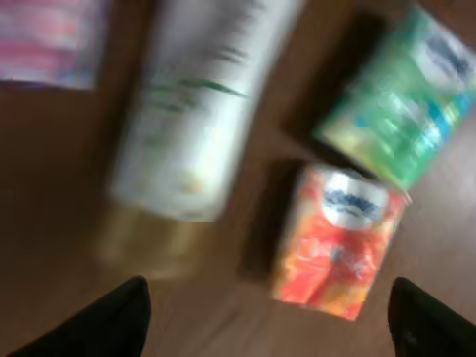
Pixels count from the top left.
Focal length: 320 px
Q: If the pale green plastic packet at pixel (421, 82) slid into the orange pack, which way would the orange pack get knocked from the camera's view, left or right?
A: Left
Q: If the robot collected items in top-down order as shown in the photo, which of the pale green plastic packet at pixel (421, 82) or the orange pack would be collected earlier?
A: The pale green plastic packet
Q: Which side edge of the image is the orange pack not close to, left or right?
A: Left
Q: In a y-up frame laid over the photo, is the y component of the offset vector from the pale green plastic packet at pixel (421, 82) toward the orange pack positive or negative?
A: Negative
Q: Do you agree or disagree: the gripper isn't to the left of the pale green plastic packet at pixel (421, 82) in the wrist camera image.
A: Disagree
